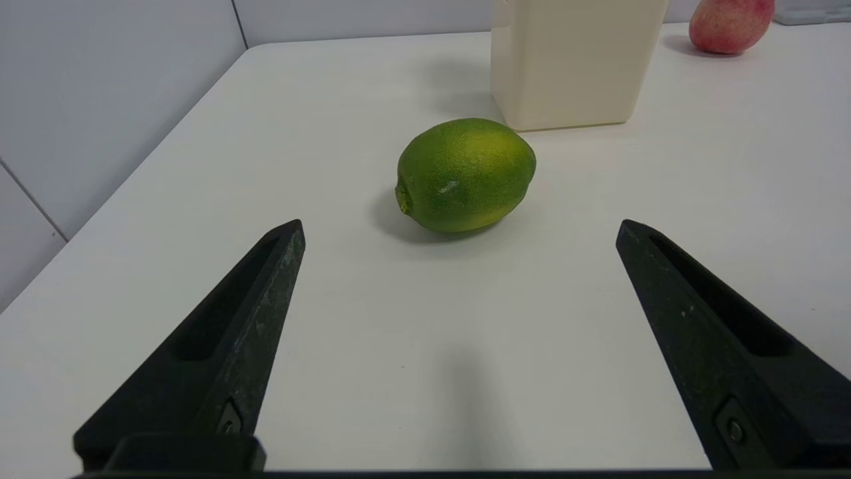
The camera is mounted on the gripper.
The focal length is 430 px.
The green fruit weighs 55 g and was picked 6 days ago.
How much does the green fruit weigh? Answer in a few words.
55 g
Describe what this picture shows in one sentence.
A green lime-like fruit sits on a white surface in front of two black gripper fingers, with a cream-coloured container and a reddish round fruit further back.
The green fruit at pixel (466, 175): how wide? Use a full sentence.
The breadth of the green fruit at pixel (466, 175) is about 8.4 cm.
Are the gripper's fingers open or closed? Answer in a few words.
They are open.
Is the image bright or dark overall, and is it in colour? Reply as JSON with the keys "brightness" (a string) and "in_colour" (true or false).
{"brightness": "bright", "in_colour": true}
